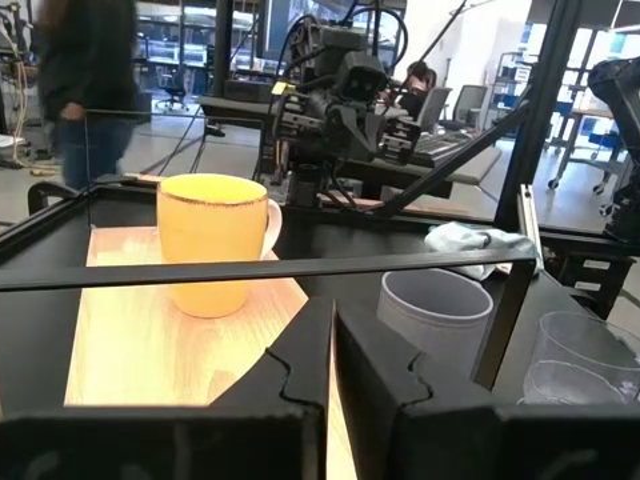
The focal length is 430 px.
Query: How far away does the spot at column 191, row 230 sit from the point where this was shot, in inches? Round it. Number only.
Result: 13
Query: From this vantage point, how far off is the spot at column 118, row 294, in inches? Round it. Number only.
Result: 14
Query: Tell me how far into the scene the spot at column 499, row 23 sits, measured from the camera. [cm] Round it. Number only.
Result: 418
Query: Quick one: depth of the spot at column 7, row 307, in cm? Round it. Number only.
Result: 40
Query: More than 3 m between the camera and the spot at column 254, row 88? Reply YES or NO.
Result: NO
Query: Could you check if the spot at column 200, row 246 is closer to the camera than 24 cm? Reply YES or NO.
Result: NO
